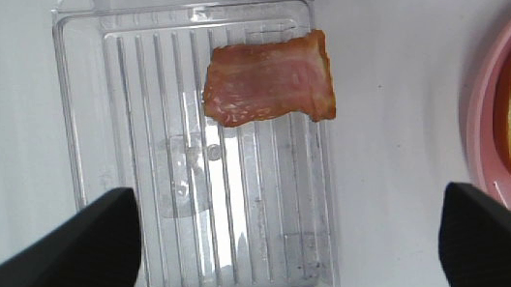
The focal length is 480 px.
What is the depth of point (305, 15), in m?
0.295
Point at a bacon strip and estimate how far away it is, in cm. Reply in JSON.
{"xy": [257, 81], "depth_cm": 28.7}
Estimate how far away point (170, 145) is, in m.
0.298
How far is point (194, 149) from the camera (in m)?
0.298
